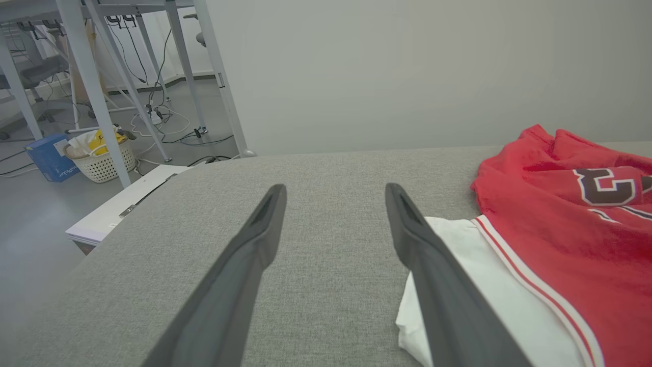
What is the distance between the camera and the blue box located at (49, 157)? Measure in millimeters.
1136 mm
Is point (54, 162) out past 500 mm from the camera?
yes
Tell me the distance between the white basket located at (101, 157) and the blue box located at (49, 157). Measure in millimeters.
302 mm
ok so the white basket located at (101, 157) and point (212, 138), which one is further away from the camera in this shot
point (212, 138)
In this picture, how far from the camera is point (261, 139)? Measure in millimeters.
695 mm
